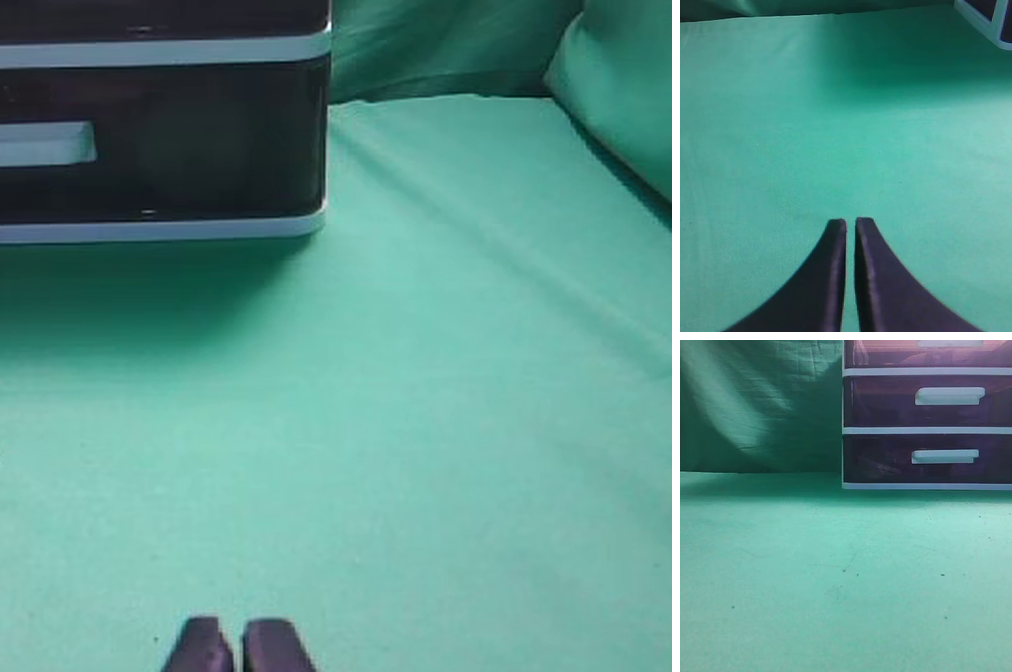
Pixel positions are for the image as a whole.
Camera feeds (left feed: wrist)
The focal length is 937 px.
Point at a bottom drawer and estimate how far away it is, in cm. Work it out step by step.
Pixel: (4, 162)
Edges: (6, 72), (12, 240)
Size in the image = sqrt((12 - 6)**2 + (240 - 72)**2) = 168 px
Physical size ~ 8.9 cm
Distance from the camera = focal length * physical size / size in the image = 937 * 8.9 / 168 = 49.6 cm
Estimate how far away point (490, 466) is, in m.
0.36
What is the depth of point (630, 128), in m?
0.55
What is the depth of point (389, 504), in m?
0.34
